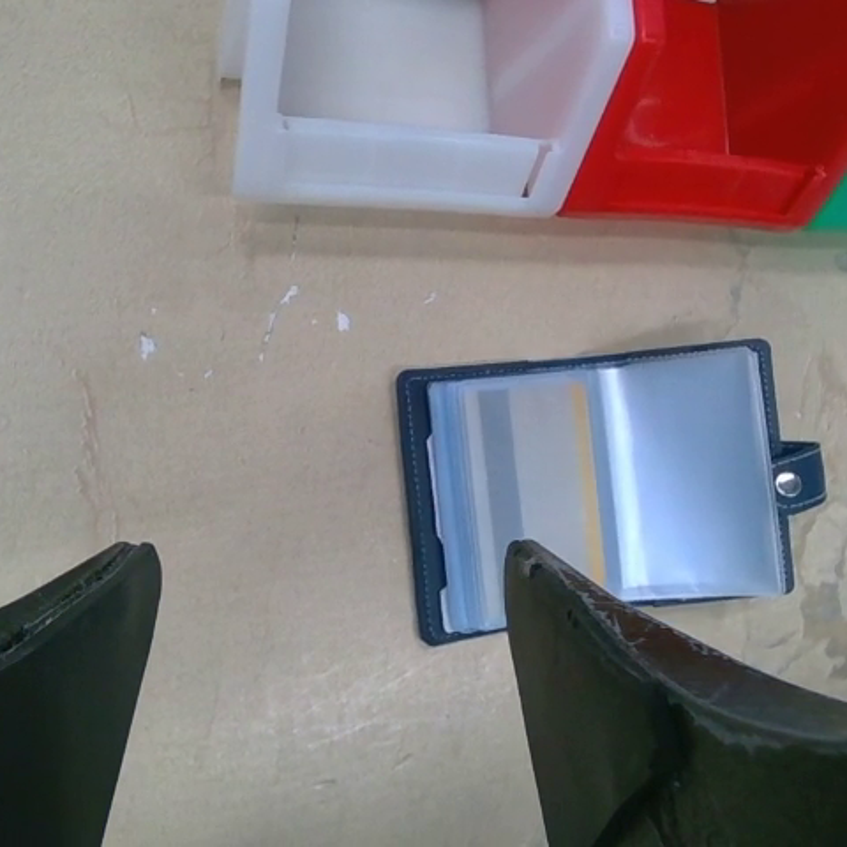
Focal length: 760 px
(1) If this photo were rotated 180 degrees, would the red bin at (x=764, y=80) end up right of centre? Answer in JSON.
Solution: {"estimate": "no"}
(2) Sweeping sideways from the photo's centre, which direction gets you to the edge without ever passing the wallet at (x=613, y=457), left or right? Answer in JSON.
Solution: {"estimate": "left"}
